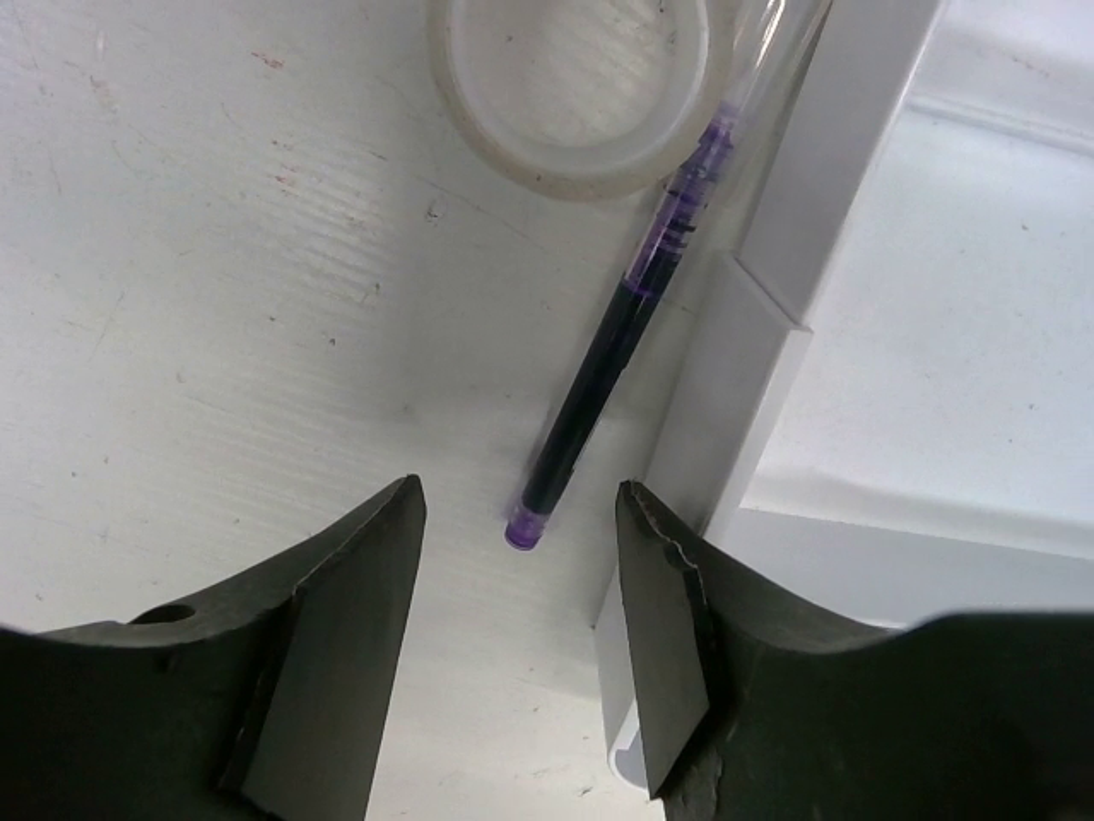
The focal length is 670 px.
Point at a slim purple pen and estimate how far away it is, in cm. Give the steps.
Pixel: (624, 334)
Opposite edges: (511, 545), (735, 104)
Size in pixels = √((735 − 511)² + (545 − 104)²) = 495 px
Actual size ≈ 12.0 cm
Distance = focal length × actual size ÷ size in pixels = 670 × 12.0 ÷ 495 = 16.2 cm
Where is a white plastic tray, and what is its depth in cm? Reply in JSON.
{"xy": [838, 206], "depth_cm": 10.4}
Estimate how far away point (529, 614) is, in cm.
20.2
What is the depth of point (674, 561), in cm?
9.6
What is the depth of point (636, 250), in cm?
14.5
